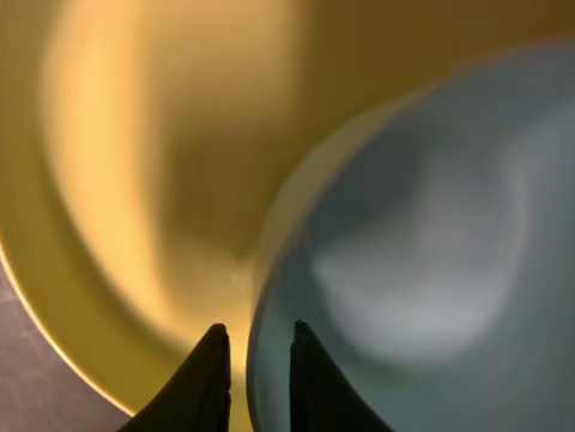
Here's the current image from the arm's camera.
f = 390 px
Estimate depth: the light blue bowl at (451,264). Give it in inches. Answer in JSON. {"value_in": 5.4}
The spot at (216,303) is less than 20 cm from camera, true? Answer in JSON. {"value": true}
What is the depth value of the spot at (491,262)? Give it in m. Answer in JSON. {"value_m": 0.140}
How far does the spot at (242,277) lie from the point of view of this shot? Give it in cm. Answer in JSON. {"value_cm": 12.3}
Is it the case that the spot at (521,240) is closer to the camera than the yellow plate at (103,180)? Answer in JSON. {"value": false}
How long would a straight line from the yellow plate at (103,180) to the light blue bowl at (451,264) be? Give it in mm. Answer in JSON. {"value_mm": 114}
